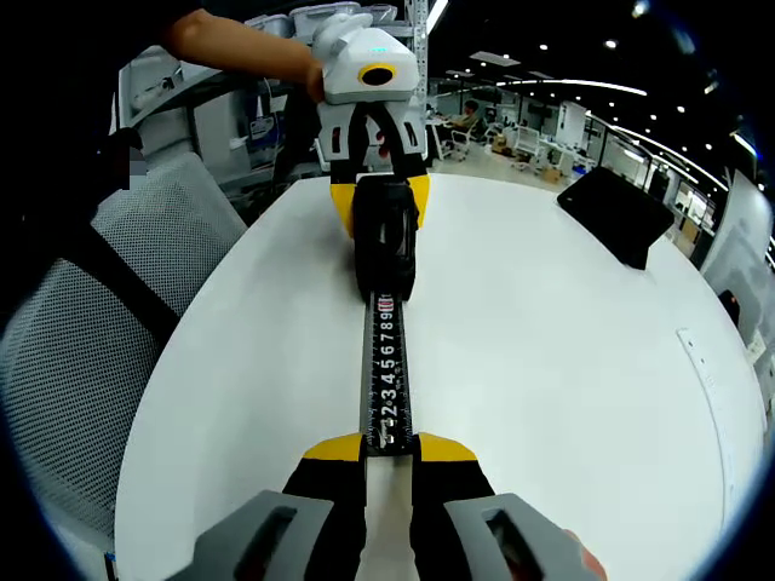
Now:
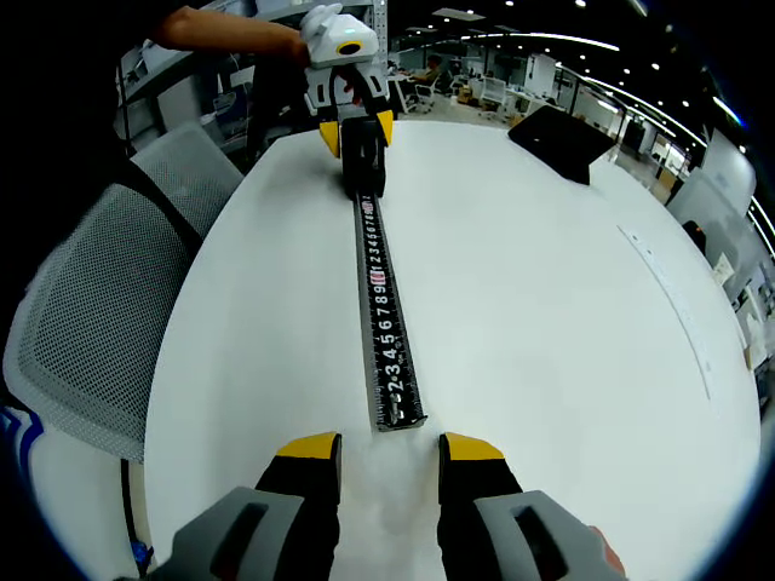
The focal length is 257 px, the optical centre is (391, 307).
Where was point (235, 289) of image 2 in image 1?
[202, 414]
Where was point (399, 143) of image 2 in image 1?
[435, 206]
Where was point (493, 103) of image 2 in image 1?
[526, 154]
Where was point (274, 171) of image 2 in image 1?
[281, 227]
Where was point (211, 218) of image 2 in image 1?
[201, 276]
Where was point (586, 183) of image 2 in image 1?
[642, 268]
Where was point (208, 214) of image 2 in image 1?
[199, 271]
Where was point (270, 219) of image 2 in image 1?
[257, 309]
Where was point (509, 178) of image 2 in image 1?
[566, 269]
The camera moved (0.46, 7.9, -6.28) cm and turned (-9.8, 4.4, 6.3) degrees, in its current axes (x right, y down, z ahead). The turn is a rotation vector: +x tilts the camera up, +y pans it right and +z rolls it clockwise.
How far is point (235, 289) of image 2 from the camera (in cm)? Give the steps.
Match in image 1: (202, 414)
Lens distortion: too large to triangulate
Depth ≈ 19.1 cm
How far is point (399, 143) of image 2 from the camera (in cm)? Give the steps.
Match in image 1: (435, 206)
Lens distortion: too large to triangulate
Depth ≈ 37.5 cm
